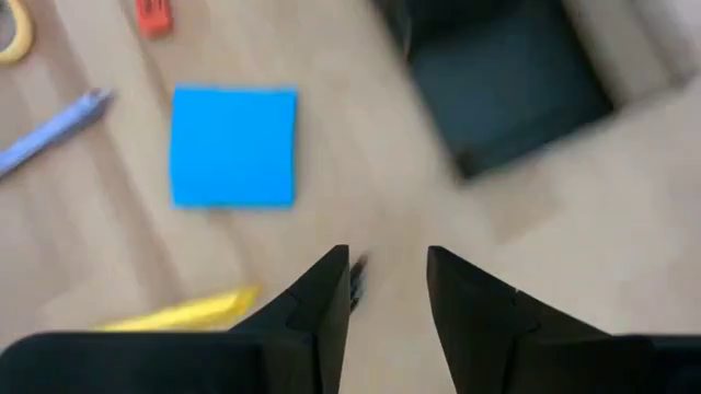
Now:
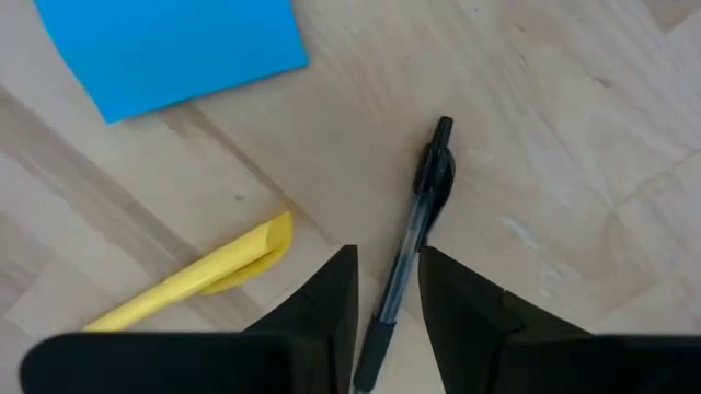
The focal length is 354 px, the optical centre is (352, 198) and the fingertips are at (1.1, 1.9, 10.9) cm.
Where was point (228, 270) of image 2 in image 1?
[202, 314]
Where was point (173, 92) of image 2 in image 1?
[217, 201]
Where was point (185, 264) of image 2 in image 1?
[174, 305]
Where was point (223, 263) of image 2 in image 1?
[201, 309]
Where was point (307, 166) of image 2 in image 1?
[277, 264]
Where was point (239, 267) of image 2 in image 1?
[210, 314]
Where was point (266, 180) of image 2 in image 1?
[250, 265]
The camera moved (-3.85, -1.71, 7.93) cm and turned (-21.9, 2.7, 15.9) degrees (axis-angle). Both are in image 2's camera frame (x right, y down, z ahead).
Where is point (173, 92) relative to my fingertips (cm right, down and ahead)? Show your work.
Match in image 1: (217, 201)
Lens distortion: small, but the parallax is too slight for a reliable depth
Estimated depth ≈ 12.5 cm
Right of the camera = (x - centre x) * depth / focal length = (173 - 352) * 12.5 / 354 = -6.3 cm
Down from the camera = (y - centre y) * depth / focal length = (92 - 198) * 12.5 / 354 = -3.7 cm
Offset = (right, down, depth) - fingertips = (-6.3, -3.7, 12.5) - (1.1, 1.9, 10.9) = (-7.4, -5.6, 1.6) cm
Between the fingers? no
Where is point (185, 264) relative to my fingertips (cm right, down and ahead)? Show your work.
Match in image 1: (174, 305)
Lens distortion: small
Corrected for the turn = (174, 305) rotated by (21.9, -2.7, -15.9) degrees = (182, 214)
Shift in y = 214 - 264 = -50 px
Pixels from centre = 214 - 198 = 16 px
Depth = (focal length * move down - pixels from centre * move ahead) / shift = (354 * (-1.71) - 16 * 7.93) / (-50) = (-605.34 - 126.88) / (-50) = -732.22 / (-50) = 14.6 cm
Right of the camera = (x - centre x) * depth / focal length = (185 - 352) * 14.6 / 354 = -6.9 cm
Down from the camera = (y - centre y) * depth / focal length = (264 - 198) * 14.6 / 354 = 2.7 cm
Offset = (right, down, depth) - fingertips = (-6.9, 2.7, 14.6) - (1.1, 1.9, 10.9) = (-8.0, 0.8, 3.7) cm
Between the fingers? no
